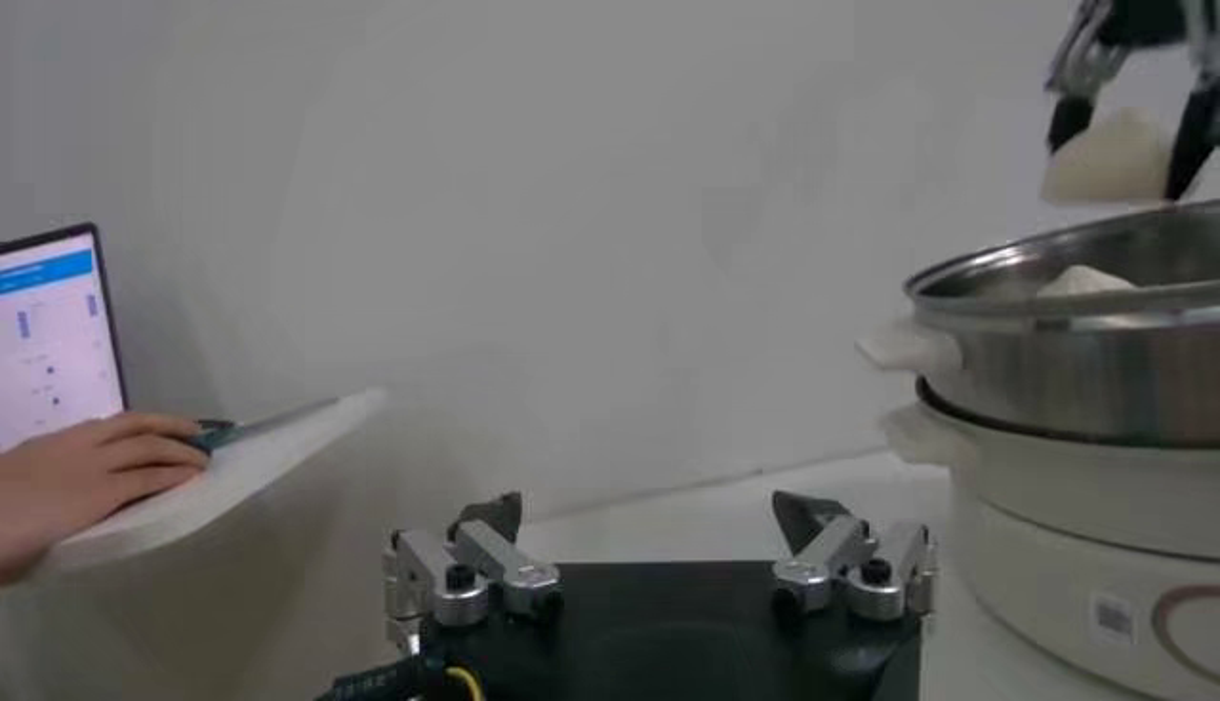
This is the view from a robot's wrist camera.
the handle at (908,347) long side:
6.6cm
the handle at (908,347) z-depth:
37.1cm
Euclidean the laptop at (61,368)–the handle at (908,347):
84.4cm
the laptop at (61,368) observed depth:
68.2cm
